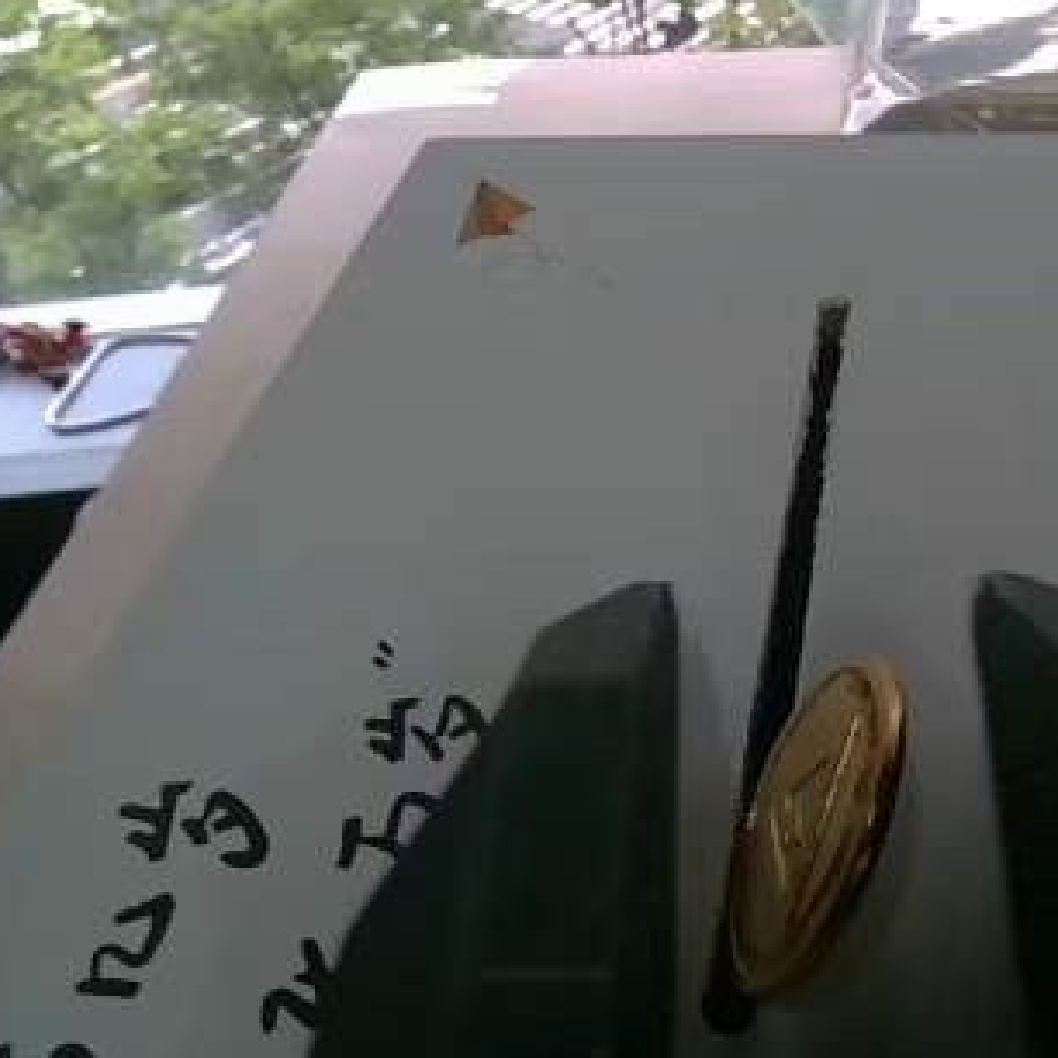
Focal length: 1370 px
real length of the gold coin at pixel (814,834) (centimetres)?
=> 2.3 centimetres, roughly.
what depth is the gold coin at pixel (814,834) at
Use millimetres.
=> Roughly 85 millimetres.
